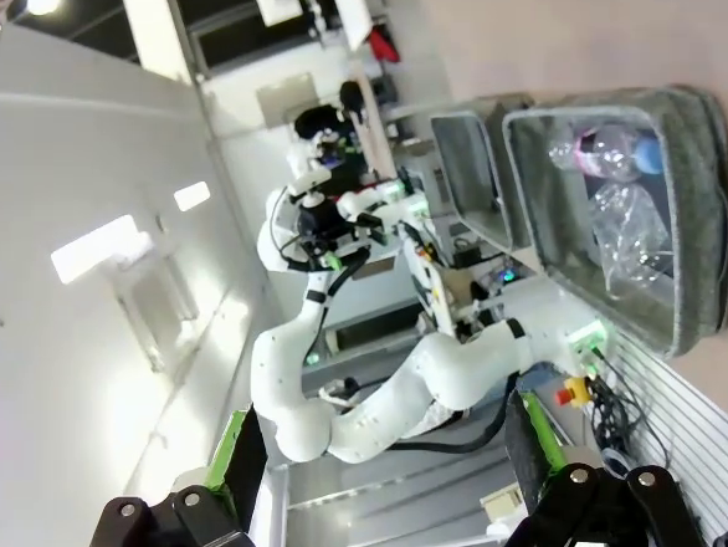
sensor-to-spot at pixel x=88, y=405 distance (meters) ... 1.86
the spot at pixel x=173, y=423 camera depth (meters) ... 2.53
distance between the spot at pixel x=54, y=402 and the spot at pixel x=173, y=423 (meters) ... 0.98
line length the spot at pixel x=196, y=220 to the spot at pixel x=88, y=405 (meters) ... 2.65
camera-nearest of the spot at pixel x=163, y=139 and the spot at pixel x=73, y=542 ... spot at pixel x=73, y=542
